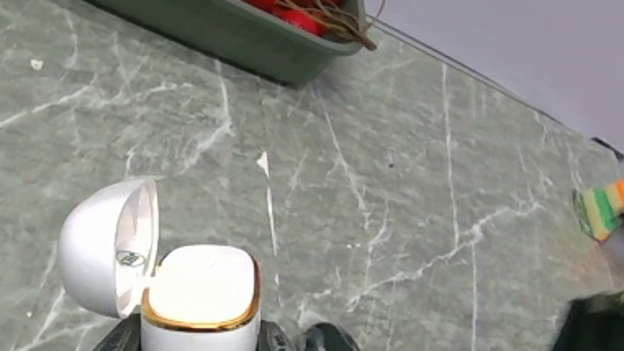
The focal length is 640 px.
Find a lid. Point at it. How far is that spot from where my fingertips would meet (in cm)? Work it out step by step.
Where the fingertips would meet: at (206, 333), depth ≈ 14.9 cm
Lid: at (108, 237), depth ≈ 12.2 cm
Ahead = object depth - fingertip depth = 12.2 - 14.9 = -2.7 cm
Right of the fingertips ≈ -1.7 cm
Down from the fingertips ≈ -2.1 cm
Straight-line distance = sqrt(ahead^2 + right^2 + down^2) = sqrt((-2.7)^2 + (-1.7)^2 + (-2.1)^2) = 3.8 cm
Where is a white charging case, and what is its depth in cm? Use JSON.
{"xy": [195, 300], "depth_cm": 11.7}
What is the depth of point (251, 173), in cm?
47.8
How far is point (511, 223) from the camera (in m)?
0.636
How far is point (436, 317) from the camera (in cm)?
49.5
